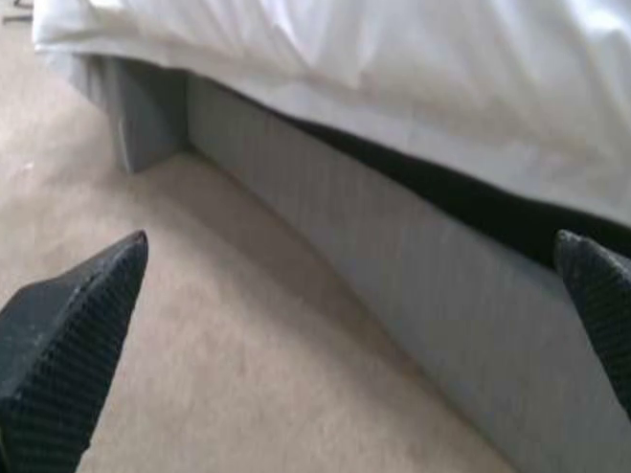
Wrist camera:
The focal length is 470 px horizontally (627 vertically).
The spot at pixel column 273, row 154 is it farther from camera than the spot at pixel column 164, row 23? Format: JSON
Answer: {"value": true}
Guess how far the spot at pixel column 434, row 202 is from the lens. (in millimeters) Format: JSON
Answer: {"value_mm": 539}
From the camera, how far is the spot at pixel column 359, row 1? (in millimeters) Format: JSON
Answer: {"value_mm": 428}
Depth of the spot at pixel column 160, row 152 from the viewer? (in millimeters) Format: JSON
Answer: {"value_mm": 938}
what is distance of the spot at pixel column 38, row 123 to the camera
(in millimeters) Format: JSON
Answer: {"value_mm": 1030}
Can you tell how far the spot at pixel column 590, row 192 is from the camera? (in millimeters) Format: JSON
Answer: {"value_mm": 351}
